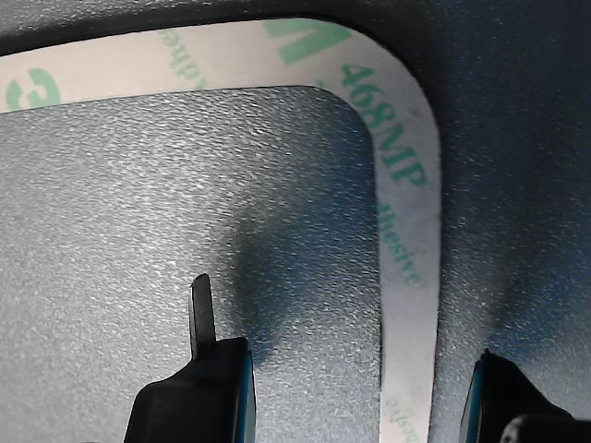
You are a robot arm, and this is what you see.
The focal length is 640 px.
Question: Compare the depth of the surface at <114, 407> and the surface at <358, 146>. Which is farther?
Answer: the surface at <114, 407>

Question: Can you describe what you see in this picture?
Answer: A pale adhesive strip with green lettering, including '468MP', curves around a rounded corner on a dark, textured surface, with black gripper fingers at the bottom of the view.

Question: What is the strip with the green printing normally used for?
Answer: Sticking things together.

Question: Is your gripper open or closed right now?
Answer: My gripper is open, with a wide gap between its fingers.

